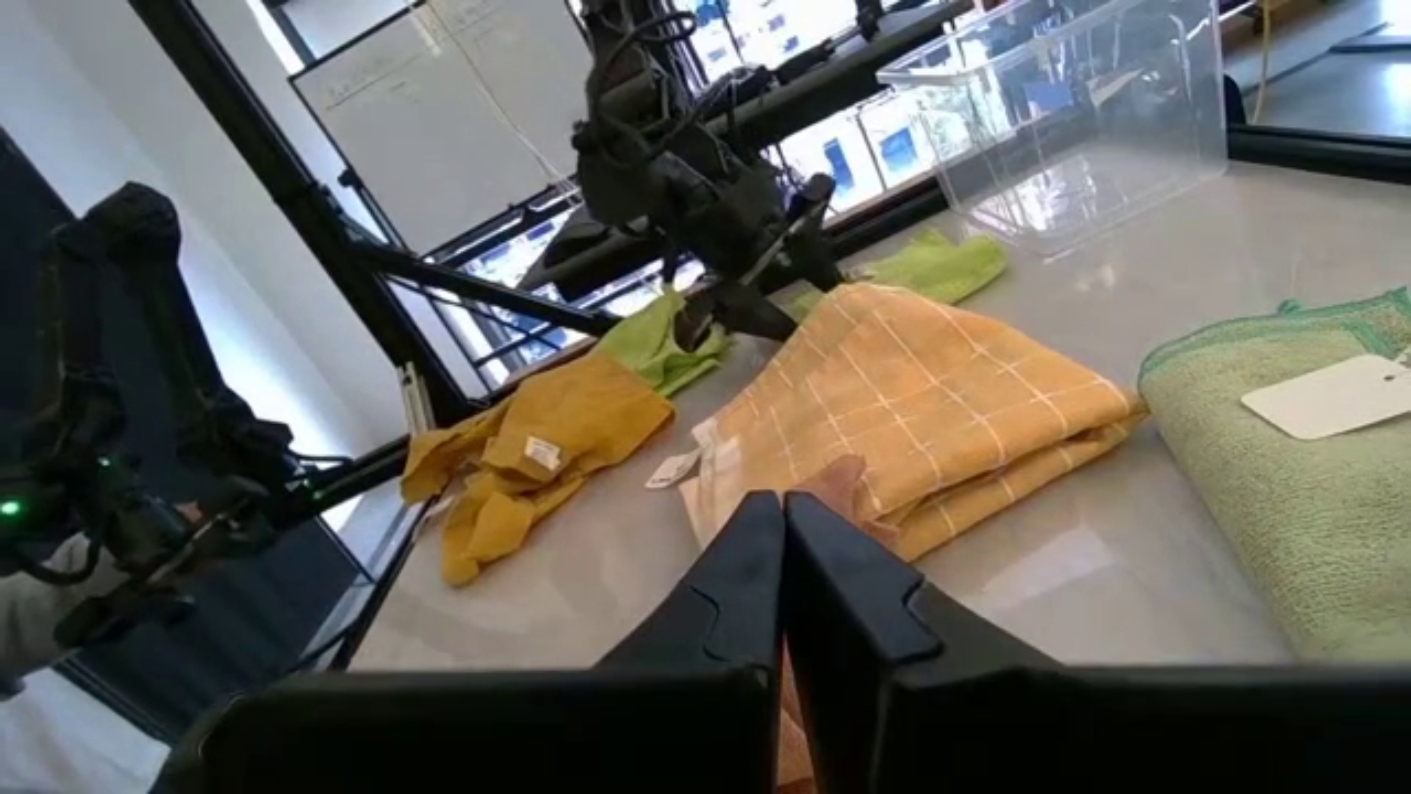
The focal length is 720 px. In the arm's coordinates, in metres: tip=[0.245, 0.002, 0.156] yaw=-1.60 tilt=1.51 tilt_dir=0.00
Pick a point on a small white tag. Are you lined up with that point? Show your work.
Small white tag: at (1350, 395)
Going straight down, the gripper lands: below the image
Gap right in the image ≈ 0.180 m
Gap up in the image ≈ 0.146 m
Image right, in the arm's axes = (cos(yaw), sin(yaw)) = (cos(-1.60), sin(-1.60)) = (-0.029, -1.000)
Image up, in the arm's axes = (-sin(yaw), cos(yaw)) = (1.000, -0.029)
Move = gap right * image right + gap up * image up = 0.180 * (-0.029, -1.000) + 0.146 * (1.000, -0.029) = (0.141, -0.184) m
Goal = tip + move = (0.245, 0.002) + (0.141, -0.184) = (0.386, -0.182) m
Distance to move = sqrt(0.141^2 + (-0.184)^2) = 0.232 m
Lined up (within 0.02 m)? 0.232 >= 0.02, so no
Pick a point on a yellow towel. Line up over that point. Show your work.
Yellow towel: at (909, 384)
Going straight down, the gripper lands: below the image
Gap right in the image ≈ 0.044 m
Gap up in the image ≈ 0.256 m
Image right, in the arm's axes = (cos(yaw), sin(yaw)) = (cos(-1.60), sin(-1.60)) = (-0.029, -1.000)
Image up, in the arm's axes = (-sin(yaw), cos(yaw)) = (1.000, -0.029)
Move = gap right * image right + gap up * image up = 0.044 * (-0.029, -1.000) + 0.256 * (1.000, -0.029) = (0.255, -0.051) m
Goal = tip + move = (0.245, 0.002) + (0.255, -0.051) = (0.500, -0.049) m
Distance to move = sqrt(0.255^2 + (-0.051)^2) = 0.260 m
Lined up already (within 0.02 m)? 0.260 >= 0.02, so no
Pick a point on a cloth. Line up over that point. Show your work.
Cloth: at (1306, 497)
Going straight down, the gripper lands: below the image
Gap right in the image ≈ 0.139 m
Gap up in the image ≈ 0.109 m
Image right, in the arm's axes = (cos(yaw), sin(yaw)) = (cos(-1.60), sin(-1.60)) = (-0.029, -1.000)
Image up, in the arm's axes = (-sin(yaw), cos(yaw)) = (1.000, -0.029)
Move = gap right * image right + gap up * image up = 0.139 * (-0.029, -1.000) + 0.109 * (1.000, -0.029) = (0.105, -0.142) m
Goal = tip + move = (0.245, 0.002) + (0.105, -0.142) = (0.350, -0.140) m
Distance to move = sqrt(0.105^2 + (-0.142)^2) = 0.177 m
Lined up already (within 0.02 m)? 0.177 >= 0.02, so no
